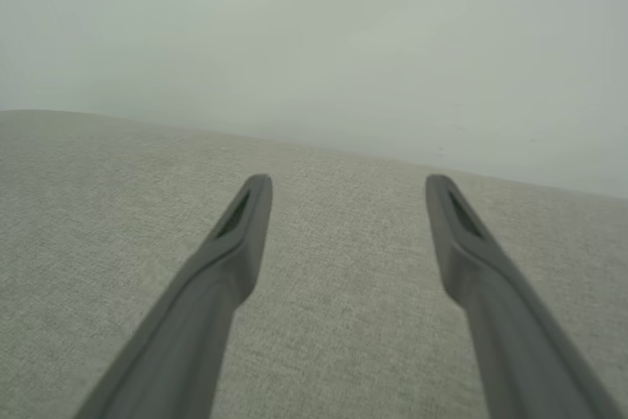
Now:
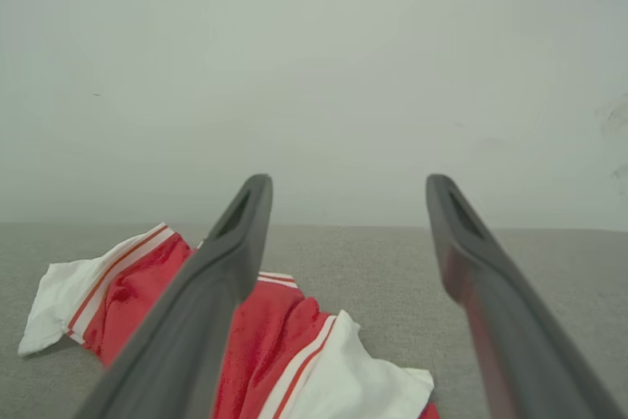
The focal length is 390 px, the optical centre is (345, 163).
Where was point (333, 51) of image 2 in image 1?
out of view
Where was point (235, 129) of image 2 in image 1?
[342, 30]
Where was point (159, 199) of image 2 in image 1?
[245, 109]
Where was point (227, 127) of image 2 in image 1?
[334, 26]
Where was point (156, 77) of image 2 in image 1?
out of view
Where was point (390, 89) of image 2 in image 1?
out of view
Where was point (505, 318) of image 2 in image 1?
on the gripper
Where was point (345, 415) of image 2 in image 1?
out of view
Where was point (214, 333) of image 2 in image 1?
on the gripper
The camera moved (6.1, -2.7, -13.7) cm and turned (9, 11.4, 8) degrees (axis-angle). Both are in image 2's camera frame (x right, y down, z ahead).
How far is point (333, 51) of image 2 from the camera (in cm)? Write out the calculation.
In image 1: out of view, so can't triangulate
Estimated depth: about 58.6 cm
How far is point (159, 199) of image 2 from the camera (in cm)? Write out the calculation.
In image 1: (245, 109)
Lens distortion: small
Corrected for the turn = (245, 109) rotated by (-9, -11.4, -8) degrees = (155, 190)
Shift in y = 190 - 199 = -9 px, too small to triangulate
Estimated depth: about 70.2 cm
